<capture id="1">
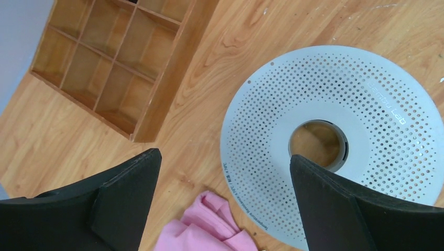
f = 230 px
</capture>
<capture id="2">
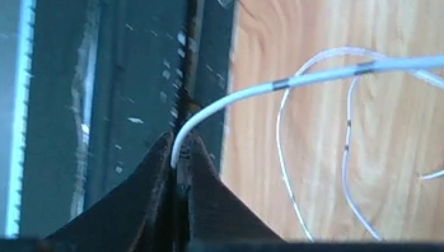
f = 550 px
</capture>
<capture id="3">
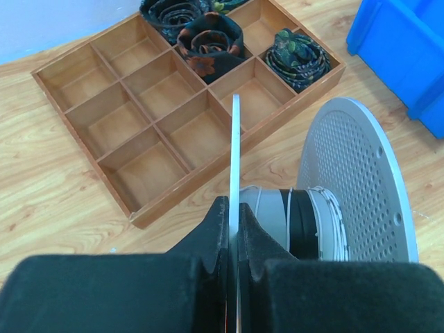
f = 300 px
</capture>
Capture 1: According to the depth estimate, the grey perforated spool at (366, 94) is 0.204 metres from the camera.
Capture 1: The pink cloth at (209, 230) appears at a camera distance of 0.308 metres.
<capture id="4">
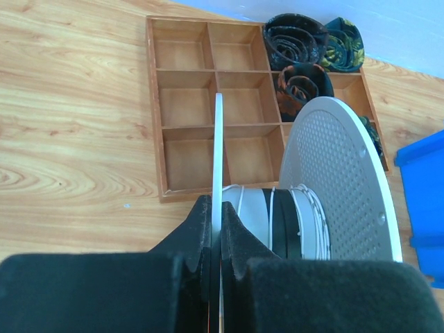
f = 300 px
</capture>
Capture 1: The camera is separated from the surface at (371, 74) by 0.204 metres.
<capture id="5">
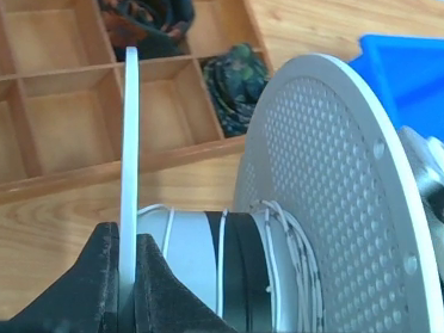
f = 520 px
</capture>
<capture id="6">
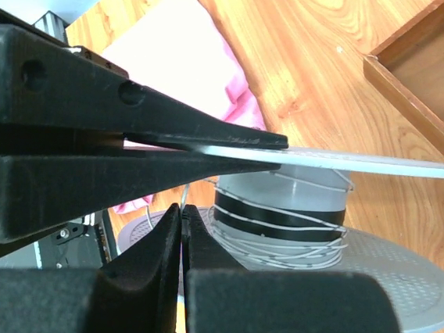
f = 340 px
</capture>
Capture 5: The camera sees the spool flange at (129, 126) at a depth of 0.123 metres.
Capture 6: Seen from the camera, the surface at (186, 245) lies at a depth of 0.097 metres.
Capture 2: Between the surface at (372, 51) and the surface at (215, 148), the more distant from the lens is the surface at (215, 148).
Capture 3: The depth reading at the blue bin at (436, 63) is 0.343 metres.
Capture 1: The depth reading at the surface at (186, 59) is 0.329 metres.
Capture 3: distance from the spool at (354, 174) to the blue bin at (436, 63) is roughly 0.299 metres
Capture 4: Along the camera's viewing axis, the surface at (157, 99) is 0.387 metres out.
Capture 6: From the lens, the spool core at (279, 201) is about 0.177 metres away.
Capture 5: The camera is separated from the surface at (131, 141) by 0.120 metres.
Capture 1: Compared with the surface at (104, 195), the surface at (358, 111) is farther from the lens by 0.124 metres.
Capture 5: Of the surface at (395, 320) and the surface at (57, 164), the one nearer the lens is the surface at (395, 320).
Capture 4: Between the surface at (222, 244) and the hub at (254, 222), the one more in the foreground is the surface at (222, 244).
